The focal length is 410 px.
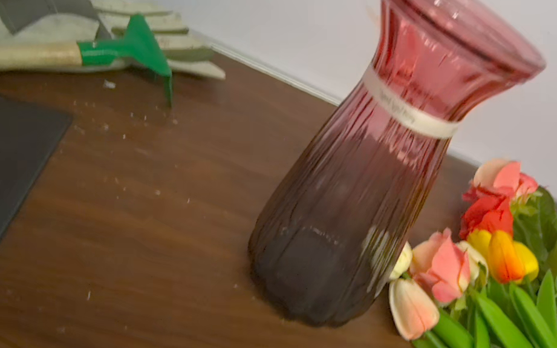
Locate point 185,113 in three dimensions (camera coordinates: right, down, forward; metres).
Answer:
(-0.081, -0.053, 0.420)

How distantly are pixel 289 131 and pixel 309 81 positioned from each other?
13.9 cm

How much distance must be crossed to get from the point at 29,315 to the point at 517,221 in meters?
0.424

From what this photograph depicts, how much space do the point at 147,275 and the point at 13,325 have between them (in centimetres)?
6.6

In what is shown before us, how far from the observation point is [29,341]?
24.4cm

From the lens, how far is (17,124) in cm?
34.3

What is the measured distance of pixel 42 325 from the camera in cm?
25.2

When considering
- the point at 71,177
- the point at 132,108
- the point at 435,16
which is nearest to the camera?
the point at 435,16

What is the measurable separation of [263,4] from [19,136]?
29.8 cm

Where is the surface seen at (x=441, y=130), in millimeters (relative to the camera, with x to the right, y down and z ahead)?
(89, -22, 209)

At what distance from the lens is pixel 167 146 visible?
37.8cm

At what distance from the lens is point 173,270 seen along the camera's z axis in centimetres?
29.7

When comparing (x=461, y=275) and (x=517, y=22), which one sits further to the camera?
(x=517, y=22)

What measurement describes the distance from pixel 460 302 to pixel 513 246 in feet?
0.293

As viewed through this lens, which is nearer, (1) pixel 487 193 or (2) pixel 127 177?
(2) pixel 127 177

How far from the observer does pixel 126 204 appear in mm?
323

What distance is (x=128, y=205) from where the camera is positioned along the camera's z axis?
12.70 inches

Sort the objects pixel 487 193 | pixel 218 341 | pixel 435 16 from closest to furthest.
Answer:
pixel 435 16
pixel 218 341
pixel 487 193

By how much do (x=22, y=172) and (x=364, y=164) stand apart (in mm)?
224

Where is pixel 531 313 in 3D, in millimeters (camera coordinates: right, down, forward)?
(213, 112, 305)

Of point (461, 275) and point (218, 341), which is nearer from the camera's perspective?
point (218, 341)

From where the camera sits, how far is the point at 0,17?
41.4 cm

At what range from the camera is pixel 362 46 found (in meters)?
0.533
